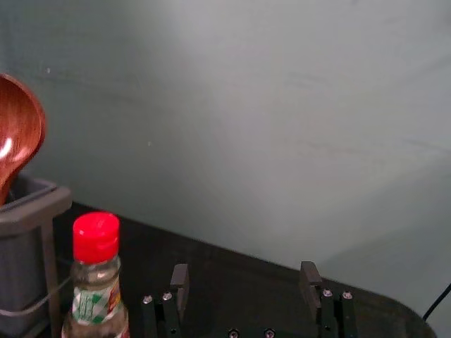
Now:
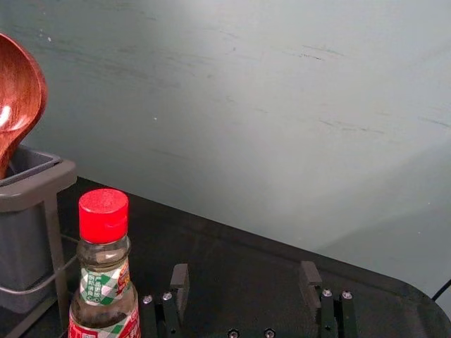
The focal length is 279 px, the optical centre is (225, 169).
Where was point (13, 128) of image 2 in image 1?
[14, 159]
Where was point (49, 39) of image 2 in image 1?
[48, 70]
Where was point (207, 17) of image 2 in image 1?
[198, 48]
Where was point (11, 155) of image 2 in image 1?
[11, 183]
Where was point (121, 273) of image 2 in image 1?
[112, 292]
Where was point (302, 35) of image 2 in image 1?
[287, 63]
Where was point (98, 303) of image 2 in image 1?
[89, 323]
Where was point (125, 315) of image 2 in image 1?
[115, 334]
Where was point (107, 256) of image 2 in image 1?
[99, 275]
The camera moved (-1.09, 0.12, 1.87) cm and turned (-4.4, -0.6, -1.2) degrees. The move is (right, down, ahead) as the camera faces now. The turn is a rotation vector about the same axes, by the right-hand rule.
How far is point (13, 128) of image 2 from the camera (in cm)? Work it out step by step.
Same point in image 1: (14, 159)
Lens distortion: small
Corrected for the turn = (14, 159) rotated by (4.4, 0.6, 1.2) degrees = (18, 133)
Shift in x = 18 − 13 = 5 px, too small to triangulate
Depth ≈ 20.2 cm
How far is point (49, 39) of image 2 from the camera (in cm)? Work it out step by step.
Same point in image 1: (48, 70)
Lens distortion: small
Corrected for the turn = (48, 70) rotated by (4.4, 0.6, 1.2) degrees = (49, 42)
Shift in y = 42 − 39 = 3 px, too small to triangulate
Depth ≈ 73.5 cm
